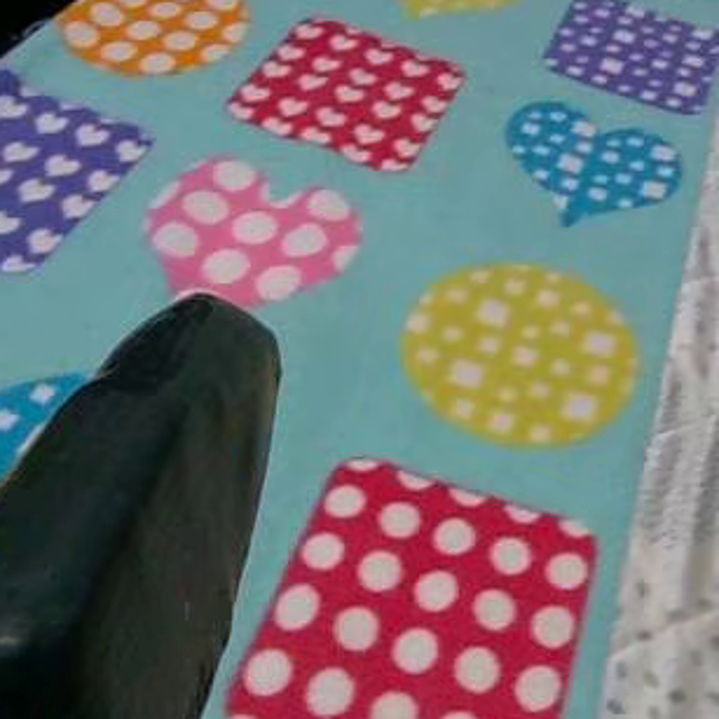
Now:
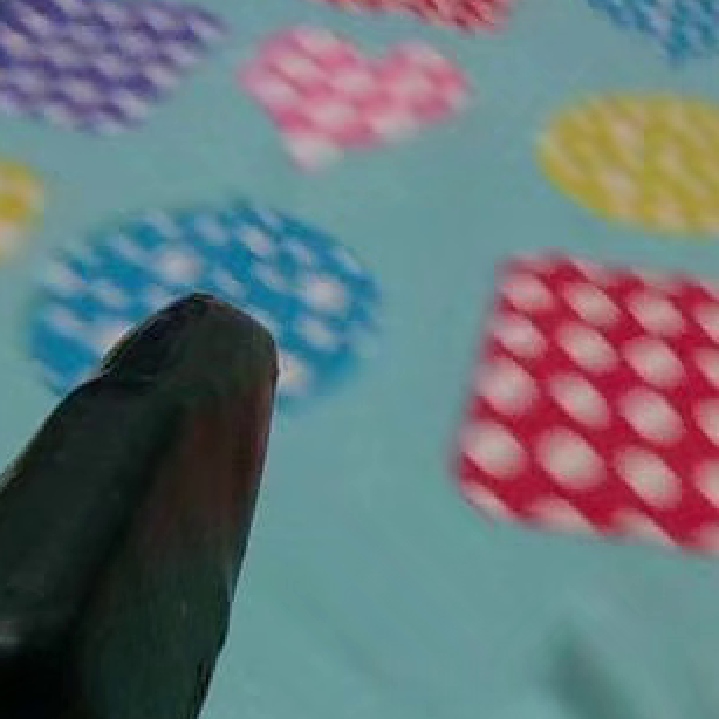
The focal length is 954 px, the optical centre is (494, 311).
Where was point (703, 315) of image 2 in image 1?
[497, 541]
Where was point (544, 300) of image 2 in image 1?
[356, 513]
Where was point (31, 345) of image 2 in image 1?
out of view
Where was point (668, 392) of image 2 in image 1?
[436, 625]
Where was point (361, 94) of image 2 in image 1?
[257, 246]
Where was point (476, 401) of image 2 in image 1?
[265, 620]
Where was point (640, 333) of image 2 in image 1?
[432, 557]
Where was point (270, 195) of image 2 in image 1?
hidden
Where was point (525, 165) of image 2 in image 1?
[386, 345]
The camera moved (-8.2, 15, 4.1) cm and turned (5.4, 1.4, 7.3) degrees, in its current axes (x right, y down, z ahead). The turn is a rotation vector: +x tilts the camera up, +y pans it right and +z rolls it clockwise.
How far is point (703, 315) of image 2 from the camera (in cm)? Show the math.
In image 1: (497, 541)
Lens distortion: small
Without the rotation = (497, 541) rotated by (-5.4, -1.4, -7.3) degrees = (509, 638)
Disparity in y = 638 - 315 = 323 px
Pixels from centre = 638 - 311 = 327 px
Depth = (focal length * move down - pixels from centre * move ahead) / disparity = (954 * 15 - 327 * 4.1) / 323 = (14310 - 1340.7) / 323 = 12969.3 / 323 = 40.2 cm
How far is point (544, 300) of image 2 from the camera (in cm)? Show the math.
In image 1: (356, 513)
Lens distortion: small
Without the rotation = (356, 513) rotated by (-5.4, -1.4, -7.3) degrees = (362, 628)
Disparity in y = 628 - 300 = 328 px
Pixels from centre = 628 - 311 = 317 px
Depth = (focal length * move down - pixels from centre * move ahead) / disparity = (954 * 15 - 317 * 4.1) / 328 = (14310 - 1299.7) / 328 = 13010.3 / 328 = 39.7 cm
